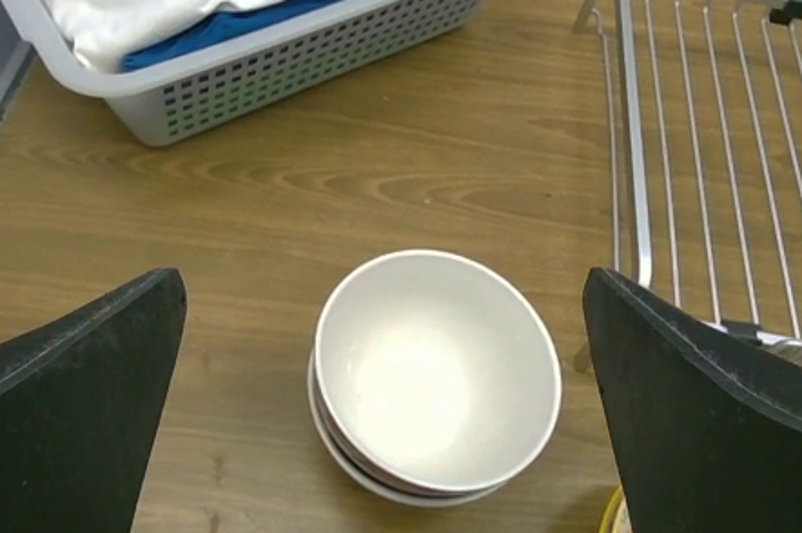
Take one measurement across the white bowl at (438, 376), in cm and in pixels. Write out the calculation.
Real size: about 11.6 cm
Edge pixels: (350, 274), (524, 468)
Apparent size = sqrt((524 - 350)^2 + (468 - 274)^2) = 261 px
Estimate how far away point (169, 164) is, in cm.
46.9
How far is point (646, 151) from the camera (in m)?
0.522
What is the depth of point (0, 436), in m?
0.085
